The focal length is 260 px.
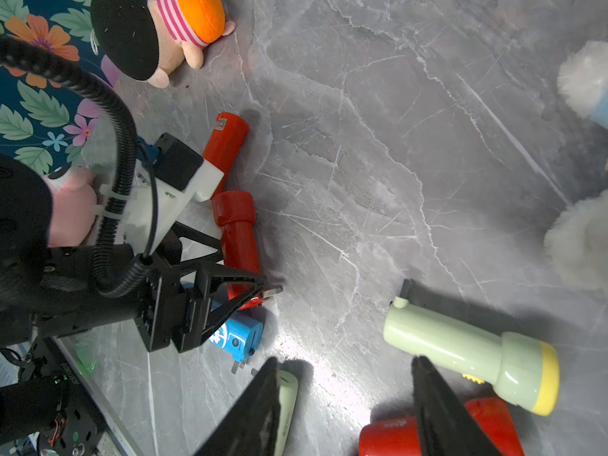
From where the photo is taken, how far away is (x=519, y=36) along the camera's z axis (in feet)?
0.746

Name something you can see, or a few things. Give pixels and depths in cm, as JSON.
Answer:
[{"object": "pale green flashlight", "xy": [468, 355], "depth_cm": 18.6}]

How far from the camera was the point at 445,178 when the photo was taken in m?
0.240

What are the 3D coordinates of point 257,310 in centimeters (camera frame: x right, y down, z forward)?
(-5.0, 8.8, 31.5)

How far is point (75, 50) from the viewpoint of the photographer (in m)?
0.521

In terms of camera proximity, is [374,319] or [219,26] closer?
[374,319]

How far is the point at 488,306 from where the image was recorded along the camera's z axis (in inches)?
8.25

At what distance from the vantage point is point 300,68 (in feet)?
1.124

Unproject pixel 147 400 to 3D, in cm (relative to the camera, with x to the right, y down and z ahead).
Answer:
(-19.3, 20.2, 36.8)

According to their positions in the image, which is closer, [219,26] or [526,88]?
[526,88]

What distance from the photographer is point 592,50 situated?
6.25 inches

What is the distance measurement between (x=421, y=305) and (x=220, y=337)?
0.213m

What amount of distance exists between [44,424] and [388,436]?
1.496 ft

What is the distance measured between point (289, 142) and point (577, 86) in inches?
10.77

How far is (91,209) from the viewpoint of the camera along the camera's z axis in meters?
0.460

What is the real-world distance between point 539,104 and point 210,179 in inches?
11.71

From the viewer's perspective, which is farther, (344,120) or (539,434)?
(344,120)

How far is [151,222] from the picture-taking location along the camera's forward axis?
0.213 metres
